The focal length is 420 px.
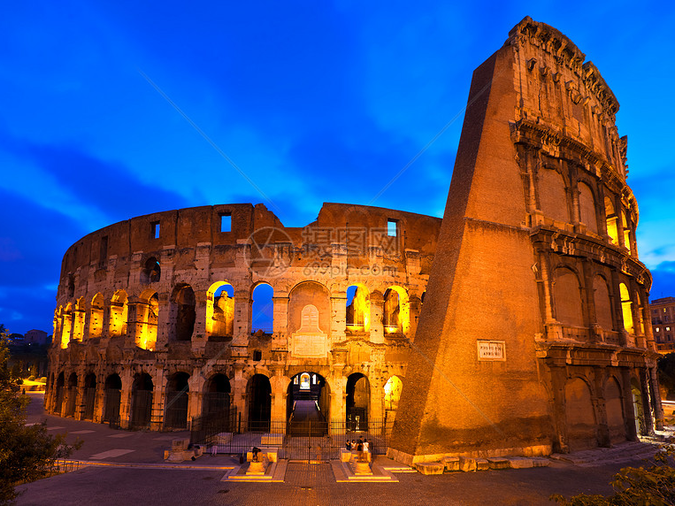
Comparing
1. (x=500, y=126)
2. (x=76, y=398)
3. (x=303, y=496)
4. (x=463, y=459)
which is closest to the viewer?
(x=303, y=496)

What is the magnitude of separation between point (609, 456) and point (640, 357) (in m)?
7.31

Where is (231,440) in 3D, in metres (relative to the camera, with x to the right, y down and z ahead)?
(-4.89, 8.64, 19.30)

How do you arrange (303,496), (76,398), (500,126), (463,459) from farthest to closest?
(76,398) → (500,126) → (463,459) → (303,496)

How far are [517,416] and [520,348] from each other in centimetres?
262

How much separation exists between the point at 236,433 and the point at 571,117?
2436 centimetres

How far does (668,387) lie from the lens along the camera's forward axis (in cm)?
4861

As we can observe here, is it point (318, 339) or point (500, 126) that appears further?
point (318, 339)

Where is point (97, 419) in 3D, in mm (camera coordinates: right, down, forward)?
(-15053, 10469, 26043)

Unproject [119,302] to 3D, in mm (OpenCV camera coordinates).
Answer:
(-14213, 3214, 27143)

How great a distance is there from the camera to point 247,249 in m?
24.1

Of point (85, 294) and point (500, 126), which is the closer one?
point (500, 126)

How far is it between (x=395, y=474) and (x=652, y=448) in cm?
1317

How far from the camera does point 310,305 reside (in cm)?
2422

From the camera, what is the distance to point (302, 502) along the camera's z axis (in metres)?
11.7

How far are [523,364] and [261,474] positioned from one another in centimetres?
1106

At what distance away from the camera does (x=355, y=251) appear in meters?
24.2

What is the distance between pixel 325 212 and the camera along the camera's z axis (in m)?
24.3

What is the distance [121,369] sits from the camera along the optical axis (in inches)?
990

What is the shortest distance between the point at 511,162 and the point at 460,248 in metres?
5.59

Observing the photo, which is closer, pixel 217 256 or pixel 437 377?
pixel 437 377

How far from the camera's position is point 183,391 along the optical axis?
24.0m

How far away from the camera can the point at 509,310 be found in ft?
58.5
